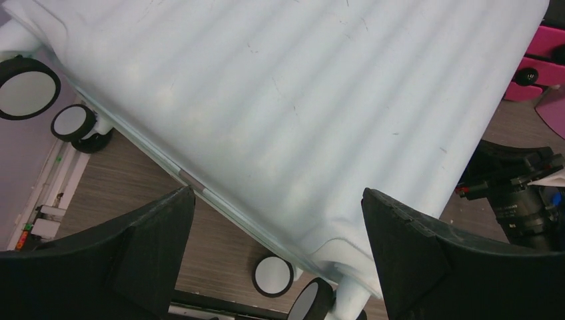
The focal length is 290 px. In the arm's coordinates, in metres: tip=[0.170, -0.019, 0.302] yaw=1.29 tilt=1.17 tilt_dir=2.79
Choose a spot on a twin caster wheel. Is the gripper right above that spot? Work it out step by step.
Twin caster wheel: pixel (30, 83)
Spot straight below the gripper: (262, 211)
Error right in the picture ~ -0.191 m
Error up in the picture ~ 0.103 m
Picture right, in the arm's axes = (cos(yaw), sin(yaw)) = (cos(1.29), sin(1.29)) = (0.277, 0.961)
Picture up, in the arm's axes = (-sin(yaw), cos(yaw)) = (-0.961, 0.277)
Move = error right * picture right + error up * picture up = -0.191 * (0.277, 0.961) + 0.103 * (-0.961, 0.277) = (-0.152, -0.155) m
Goal = tip + move = (0.170, -0.019) + (-0.152, -0.155) = (0.018, -0.174) m
Length of the move = sqrt((-0.152)**2 + (-0.155)**2) = 0.217 m
Lined up (within 0.02 m)? 0.217 >= 0.02, so no
